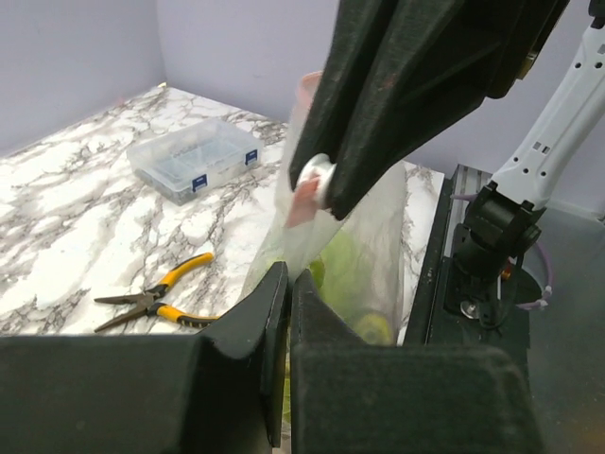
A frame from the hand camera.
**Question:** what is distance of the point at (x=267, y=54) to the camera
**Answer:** 31.5 in.

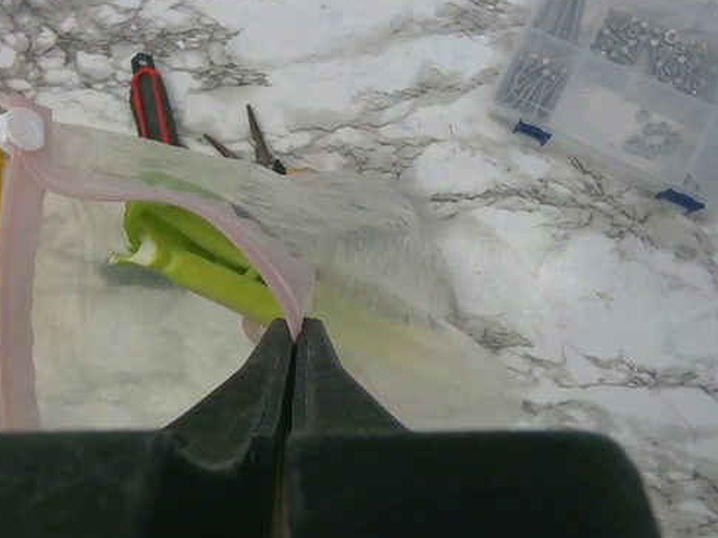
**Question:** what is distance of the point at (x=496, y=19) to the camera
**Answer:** 19.0 in.

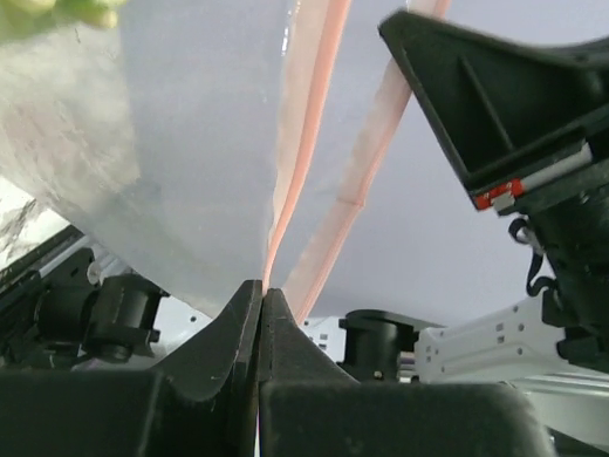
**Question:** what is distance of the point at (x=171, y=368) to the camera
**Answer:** 3.1 in.

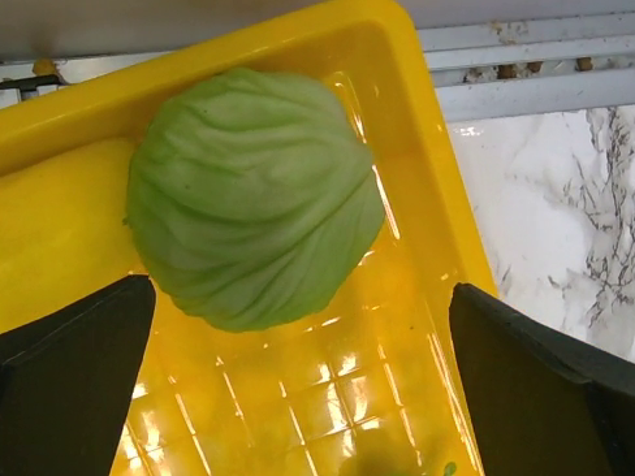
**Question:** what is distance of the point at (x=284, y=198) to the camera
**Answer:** 6.3 in.

